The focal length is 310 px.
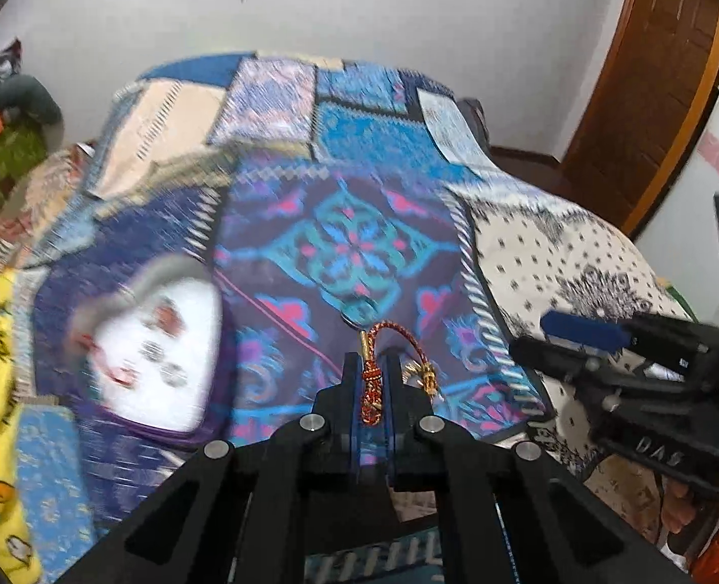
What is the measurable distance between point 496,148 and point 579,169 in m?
0.596

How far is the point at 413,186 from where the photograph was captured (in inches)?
10.47

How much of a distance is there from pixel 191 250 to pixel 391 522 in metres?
0.200

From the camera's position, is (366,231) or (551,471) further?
(366,231)

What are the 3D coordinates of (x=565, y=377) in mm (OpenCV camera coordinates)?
(91, 39, 113)

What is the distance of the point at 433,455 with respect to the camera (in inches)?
2.80

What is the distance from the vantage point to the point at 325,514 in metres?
0.113

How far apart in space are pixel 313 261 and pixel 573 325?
0.551 ft

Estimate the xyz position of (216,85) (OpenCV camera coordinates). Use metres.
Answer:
(-0.281, -0.392, 0.452)

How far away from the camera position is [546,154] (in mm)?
1765

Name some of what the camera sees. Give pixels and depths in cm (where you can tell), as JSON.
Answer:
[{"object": "wooden door", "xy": [650, 85]}, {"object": "purple heart-shaped tin", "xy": [155, 363], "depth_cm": 12.3}]

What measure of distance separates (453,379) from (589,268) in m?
0.193

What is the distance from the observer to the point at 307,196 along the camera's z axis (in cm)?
23.1

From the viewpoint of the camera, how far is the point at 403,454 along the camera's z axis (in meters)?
0.073

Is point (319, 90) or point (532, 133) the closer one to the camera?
point (319, 90)

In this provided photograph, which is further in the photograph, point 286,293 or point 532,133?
point 532,133

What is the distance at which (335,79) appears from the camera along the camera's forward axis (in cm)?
53.5

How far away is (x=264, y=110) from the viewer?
0.455 meters
